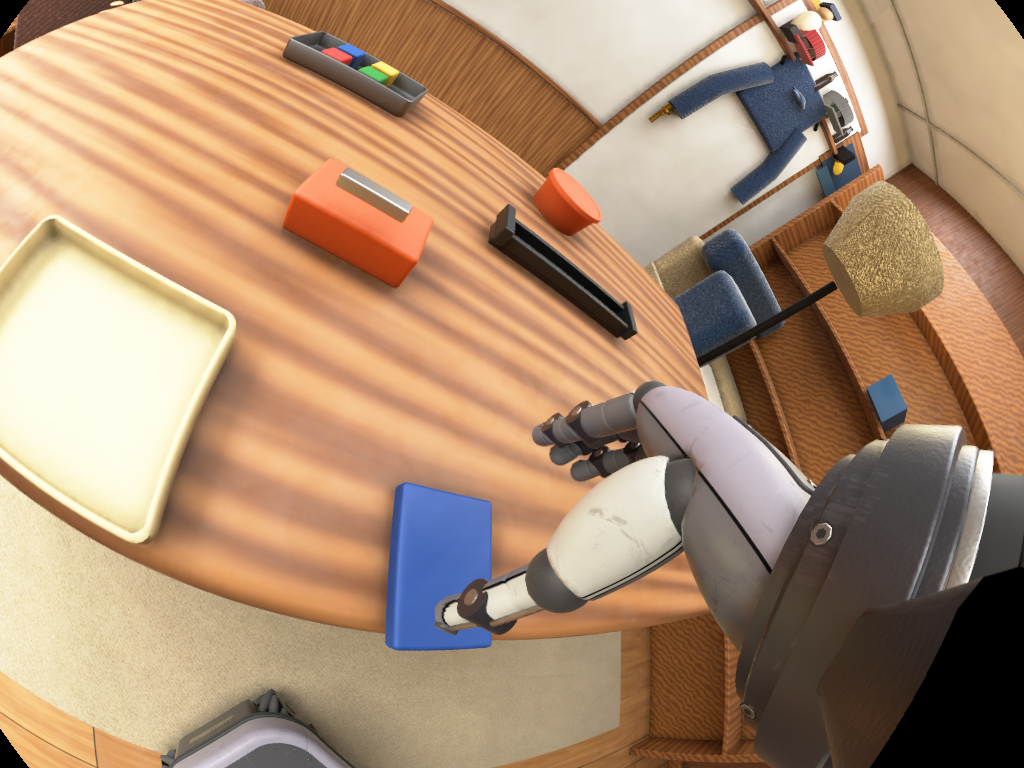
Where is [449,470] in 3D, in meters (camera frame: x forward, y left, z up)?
(0.225, 0.039, -0.054)

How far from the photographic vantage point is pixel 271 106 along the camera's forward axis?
0.24 m

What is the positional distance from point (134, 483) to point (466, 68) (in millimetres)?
1947

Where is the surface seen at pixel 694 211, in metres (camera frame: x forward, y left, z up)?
(1.819, -1.058, 1.000)

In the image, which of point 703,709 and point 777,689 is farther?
point 703,709

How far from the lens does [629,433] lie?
0.15 m

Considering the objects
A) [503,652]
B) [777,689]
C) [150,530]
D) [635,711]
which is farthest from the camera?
[635,711]

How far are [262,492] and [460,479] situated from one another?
0.12 metres

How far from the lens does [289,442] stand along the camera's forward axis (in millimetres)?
164

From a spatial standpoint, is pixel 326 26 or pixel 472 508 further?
pixel 326 26

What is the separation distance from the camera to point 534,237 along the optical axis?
396 mm

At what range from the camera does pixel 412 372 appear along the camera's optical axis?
23.8 centimetres

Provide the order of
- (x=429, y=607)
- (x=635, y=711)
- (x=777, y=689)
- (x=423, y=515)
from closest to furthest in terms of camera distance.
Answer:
(x=777, y=689)
(x=429, y=607)
(x=423, y=515)
(x=635, y=711)

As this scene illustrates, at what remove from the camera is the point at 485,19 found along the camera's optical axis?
1.09 meters

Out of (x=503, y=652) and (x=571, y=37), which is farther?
(x=571, y=37)

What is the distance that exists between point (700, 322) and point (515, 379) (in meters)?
1.17

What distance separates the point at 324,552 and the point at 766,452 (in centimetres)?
18.2

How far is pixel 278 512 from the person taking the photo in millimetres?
146

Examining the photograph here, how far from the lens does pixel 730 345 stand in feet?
3.33

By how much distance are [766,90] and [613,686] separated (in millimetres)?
2837

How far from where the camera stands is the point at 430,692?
0.77 meters

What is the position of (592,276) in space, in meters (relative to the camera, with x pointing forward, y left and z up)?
(0.525, -0.119, 0.159)

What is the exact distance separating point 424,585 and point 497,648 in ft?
3.58
